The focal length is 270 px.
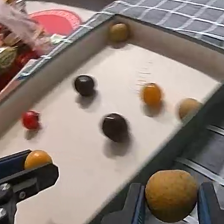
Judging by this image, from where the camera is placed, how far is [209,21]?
350 millimetres

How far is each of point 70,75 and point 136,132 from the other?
5.73 inches

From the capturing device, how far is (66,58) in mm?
354

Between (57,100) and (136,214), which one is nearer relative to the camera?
(136,214)

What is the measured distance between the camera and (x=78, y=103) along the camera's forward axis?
0.312 metres

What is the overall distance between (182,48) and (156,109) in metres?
0.088

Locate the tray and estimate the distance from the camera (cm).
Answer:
(91, 198), 23.0 cm

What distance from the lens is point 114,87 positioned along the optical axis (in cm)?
31.0

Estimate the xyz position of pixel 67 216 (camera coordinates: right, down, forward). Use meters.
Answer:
(-0.044, 0.093, 0.225)

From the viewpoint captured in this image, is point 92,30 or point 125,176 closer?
point 125,176

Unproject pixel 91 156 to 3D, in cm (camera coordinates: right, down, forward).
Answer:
(-2.1, 4.3, 25.8)

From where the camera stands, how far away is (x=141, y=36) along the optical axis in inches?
13.81

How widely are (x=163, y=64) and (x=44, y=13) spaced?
0.906 meters

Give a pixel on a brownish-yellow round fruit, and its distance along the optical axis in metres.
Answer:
(172, 195), 0.102 metres

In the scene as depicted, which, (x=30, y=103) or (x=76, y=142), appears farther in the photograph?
(x=30, y=103)

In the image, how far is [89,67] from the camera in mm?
353

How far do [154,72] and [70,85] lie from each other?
0.110 m

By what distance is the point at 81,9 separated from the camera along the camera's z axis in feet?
5.850

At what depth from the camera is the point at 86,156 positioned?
0.259 meters
